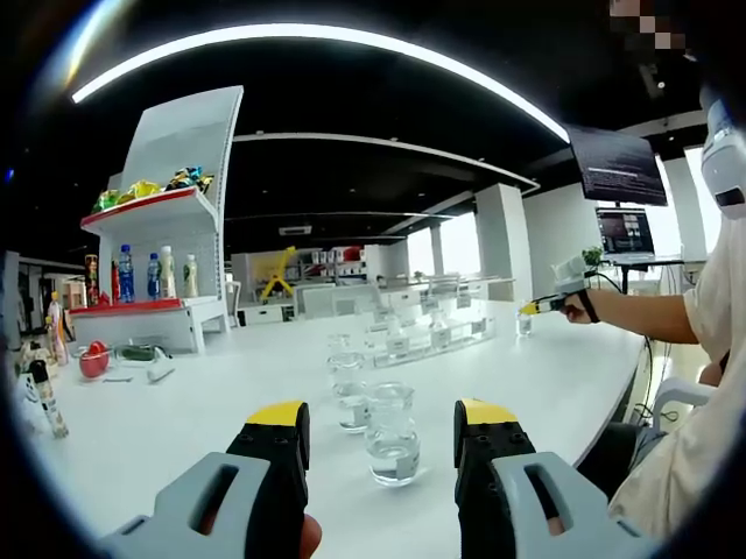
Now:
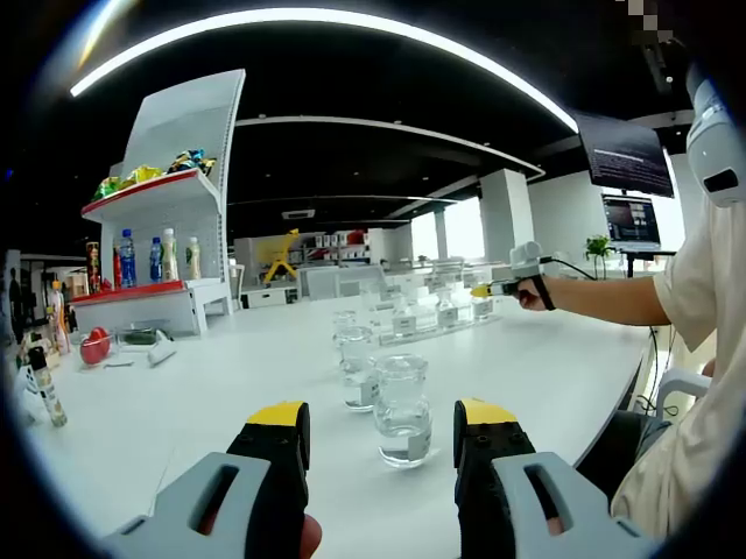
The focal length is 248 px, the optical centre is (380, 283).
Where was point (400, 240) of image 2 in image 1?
[396, 256]
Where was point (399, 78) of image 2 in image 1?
[394, 95]
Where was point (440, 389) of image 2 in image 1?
[431, 407]
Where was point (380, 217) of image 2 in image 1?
[376, 233]
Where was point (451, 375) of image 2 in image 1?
[442, 396]
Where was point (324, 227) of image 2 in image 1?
[321, 244]
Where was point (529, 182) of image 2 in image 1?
[524, 196]
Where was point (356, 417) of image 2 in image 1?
[348, 438]
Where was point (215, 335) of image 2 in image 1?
[212, 353]
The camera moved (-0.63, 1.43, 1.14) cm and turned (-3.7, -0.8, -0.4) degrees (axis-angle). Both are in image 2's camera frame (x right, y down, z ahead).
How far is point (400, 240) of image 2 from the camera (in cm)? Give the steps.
Same point in image 1: (396, 256)
Lens distortion: small
Without the rotation = (396, 256) rotated by (3.7, 0.8, 0.4) degrees = (400, 240)
Shift in x = 400 - 400 = 0 px, too small to triangulate
Depth: about 619.1 cm
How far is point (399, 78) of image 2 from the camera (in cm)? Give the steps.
Same point in image 1: (394, 95)
Lens distortion: too large to triangulate
Depth: about 200.8 cm
